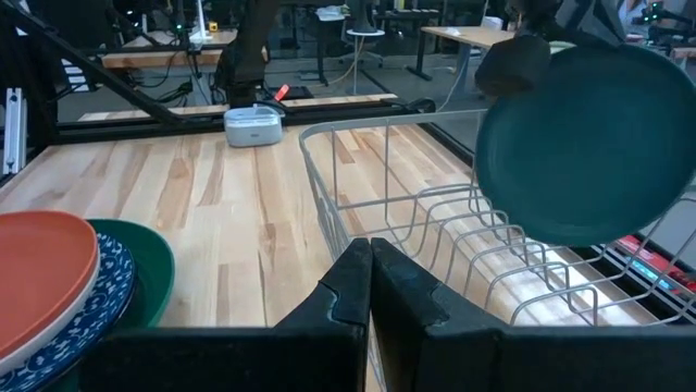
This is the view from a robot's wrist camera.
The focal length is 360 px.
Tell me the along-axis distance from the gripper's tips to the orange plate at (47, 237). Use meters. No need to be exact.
0.20 meters
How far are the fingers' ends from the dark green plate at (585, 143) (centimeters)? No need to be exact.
34 centimeters
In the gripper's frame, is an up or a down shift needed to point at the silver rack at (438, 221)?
down
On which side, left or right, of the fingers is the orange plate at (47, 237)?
left
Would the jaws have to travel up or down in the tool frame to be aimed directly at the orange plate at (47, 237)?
down
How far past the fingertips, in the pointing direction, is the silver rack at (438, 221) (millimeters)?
301 millimeters
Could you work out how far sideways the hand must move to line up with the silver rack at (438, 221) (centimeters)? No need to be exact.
right: 10 centimeters
